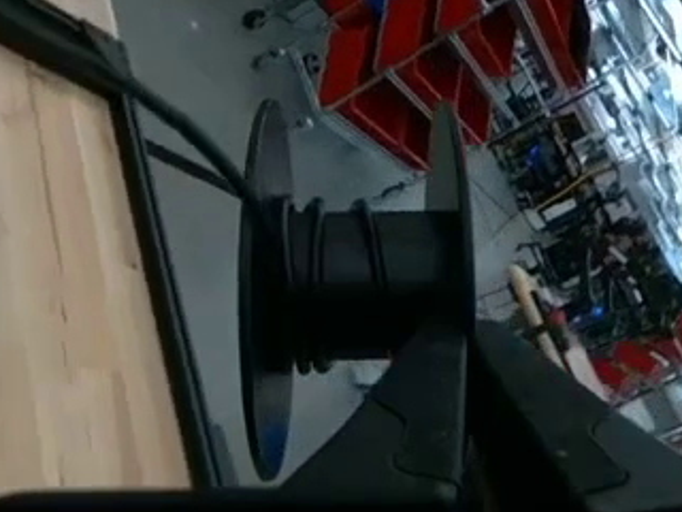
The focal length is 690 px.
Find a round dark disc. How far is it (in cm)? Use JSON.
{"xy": [267, 370], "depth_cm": 12.2}
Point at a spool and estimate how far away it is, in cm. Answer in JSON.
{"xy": [359, 274], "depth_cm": 11.8}
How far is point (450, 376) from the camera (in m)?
0.08
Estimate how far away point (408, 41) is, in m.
3.18
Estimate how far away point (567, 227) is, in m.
4.66
